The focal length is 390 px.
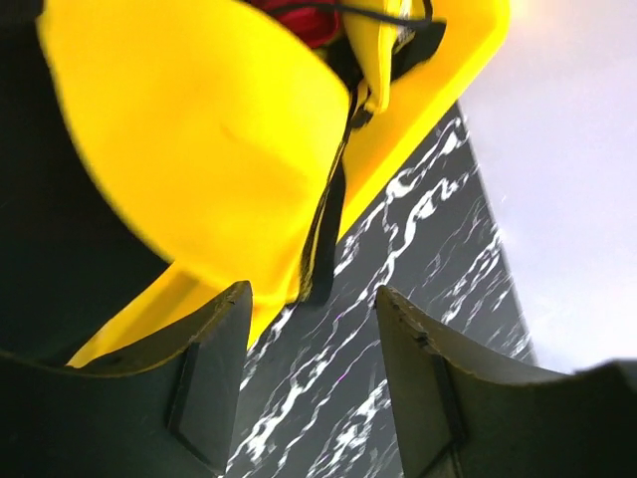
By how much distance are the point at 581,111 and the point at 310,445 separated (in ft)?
1.106

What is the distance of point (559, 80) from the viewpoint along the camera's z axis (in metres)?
0.265

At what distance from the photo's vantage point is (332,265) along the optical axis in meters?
0.195

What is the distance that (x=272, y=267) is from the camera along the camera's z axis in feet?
0.590

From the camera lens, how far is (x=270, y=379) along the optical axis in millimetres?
288

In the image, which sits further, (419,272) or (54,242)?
(419,272)

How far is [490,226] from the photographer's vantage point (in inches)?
16.86

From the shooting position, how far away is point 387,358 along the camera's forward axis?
129 mm

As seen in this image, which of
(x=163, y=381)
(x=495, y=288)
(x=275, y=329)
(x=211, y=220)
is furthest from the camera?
(x=495, y=288)

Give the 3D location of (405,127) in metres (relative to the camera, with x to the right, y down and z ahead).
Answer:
(0.050, -0.067, 0.225)

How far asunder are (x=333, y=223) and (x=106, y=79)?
11.7cm

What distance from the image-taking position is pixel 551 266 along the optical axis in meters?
0.422

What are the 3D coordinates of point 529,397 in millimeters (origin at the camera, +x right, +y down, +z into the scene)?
(24, 18, 44)

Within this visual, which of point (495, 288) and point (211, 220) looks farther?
point (495, 288)

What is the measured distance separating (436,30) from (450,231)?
0.191 meters

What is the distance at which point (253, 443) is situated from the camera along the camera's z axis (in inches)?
11.56

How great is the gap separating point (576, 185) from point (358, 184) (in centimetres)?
22.2

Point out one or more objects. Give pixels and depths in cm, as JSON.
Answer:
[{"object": "bright yellow garment", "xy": [199, 128], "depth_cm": 15.3}]
